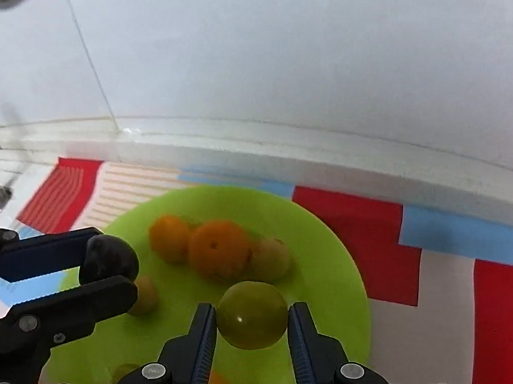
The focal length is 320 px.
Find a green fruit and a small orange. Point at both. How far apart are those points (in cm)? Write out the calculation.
Green fruit: at (251, 312), depth ≈ 11.6 cm
Small orange: at (169, 234), depth ≈ 21.3 cm
Offset in the image plane ≈ 6.3 cm
Depth offset = 21.3 − 11.6 = 9.7 cm
Straight-line distance = √(offset in the image plane² + depth offset²) = √(6.3² + 9.7²) = 11.6 cm
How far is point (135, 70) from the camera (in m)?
0.23
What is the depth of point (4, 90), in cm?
29.5
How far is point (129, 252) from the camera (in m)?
0.13
